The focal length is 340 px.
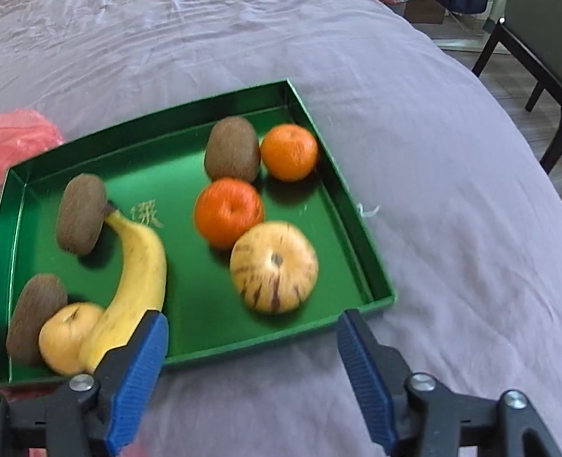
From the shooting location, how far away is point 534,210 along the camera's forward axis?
243 mm

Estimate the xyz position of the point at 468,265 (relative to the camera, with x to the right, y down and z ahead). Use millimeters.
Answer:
(137, 26, 219)

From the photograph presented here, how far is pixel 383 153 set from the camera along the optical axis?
275mm

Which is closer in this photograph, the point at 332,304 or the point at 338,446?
the point at 338,446

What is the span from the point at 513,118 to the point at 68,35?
1.448 metres

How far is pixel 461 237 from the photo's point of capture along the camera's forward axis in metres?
0.231

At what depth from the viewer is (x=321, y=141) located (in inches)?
9.92

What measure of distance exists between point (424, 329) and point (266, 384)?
10.6cm

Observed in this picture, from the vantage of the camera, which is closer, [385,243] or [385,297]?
[385,297]

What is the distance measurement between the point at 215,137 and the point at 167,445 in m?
0.223

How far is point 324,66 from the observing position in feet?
1.125

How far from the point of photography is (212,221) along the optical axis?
0.217m

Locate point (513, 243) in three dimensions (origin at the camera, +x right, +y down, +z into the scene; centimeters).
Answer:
(18.5, 1.2, 22.4)

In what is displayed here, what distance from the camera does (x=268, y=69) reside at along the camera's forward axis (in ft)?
1.120

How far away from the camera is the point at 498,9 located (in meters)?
1.108

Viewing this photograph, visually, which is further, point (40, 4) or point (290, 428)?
point (40, 4)

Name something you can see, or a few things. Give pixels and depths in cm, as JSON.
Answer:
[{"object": "purple bedsheet", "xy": [152, 6], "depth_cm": 47.7}, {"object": "green tray", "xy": [364, 243], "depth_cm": 21.8}]

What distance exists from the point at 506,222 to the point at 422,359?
0.137 metres
